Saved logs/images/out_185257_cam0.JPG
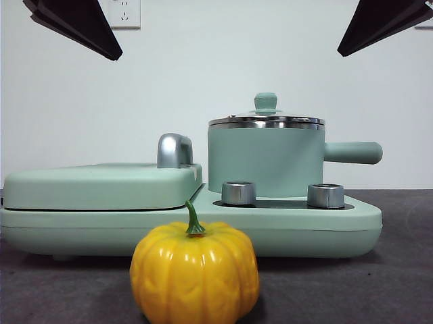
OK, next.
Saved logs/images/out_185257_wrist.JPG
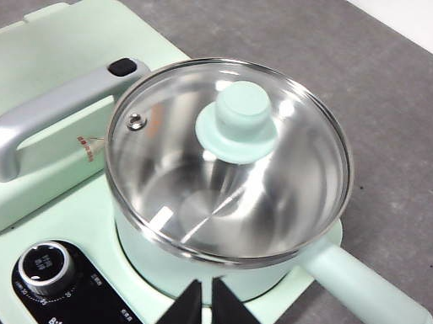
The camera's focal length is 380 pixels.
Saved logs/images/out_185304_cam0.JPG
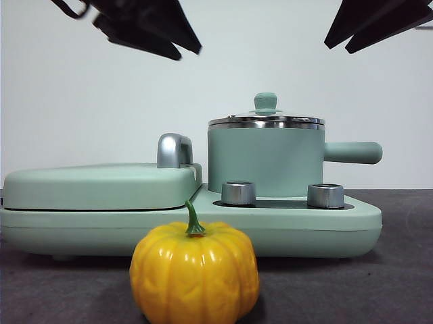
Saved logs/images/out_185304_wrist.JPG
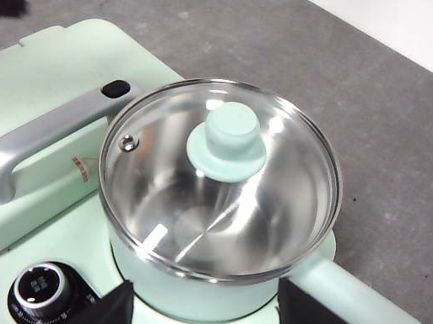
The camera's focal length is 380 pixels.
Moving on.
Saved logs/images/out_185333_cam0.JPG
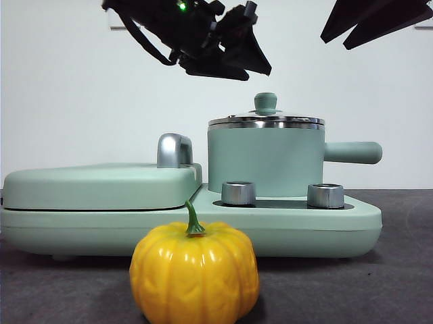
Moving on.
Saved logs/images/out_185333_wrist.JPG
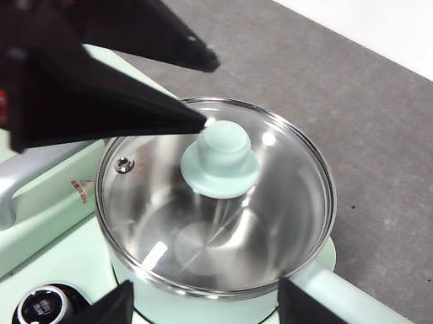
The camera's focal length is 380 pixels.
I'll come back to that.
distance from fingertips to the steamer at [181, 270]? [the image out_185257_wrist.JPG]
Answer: The gap is 0.107 m.
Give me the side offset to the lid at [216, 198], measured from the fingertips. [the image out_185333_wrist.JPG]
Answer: I'd say 0.006 m right.
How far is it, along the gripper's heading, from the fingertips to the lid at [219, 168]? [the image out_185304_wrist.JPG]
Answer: 0.109 m more.
